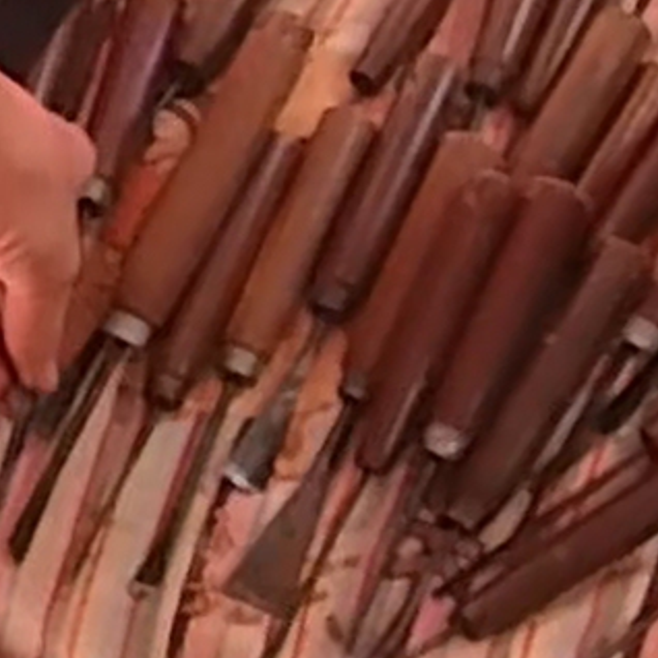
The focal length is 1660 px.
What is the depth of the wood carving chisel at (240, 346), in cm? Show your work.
Edges: (365, 113), (132, 582)
Actual size ≈ 17.8 cm
Size in the image = √((365 − 132)² + (582 − 113)²) = 524 px
Distance = focal length × actual size / size in the image = 1660 × 17.8 / 524 = 56.4 cm
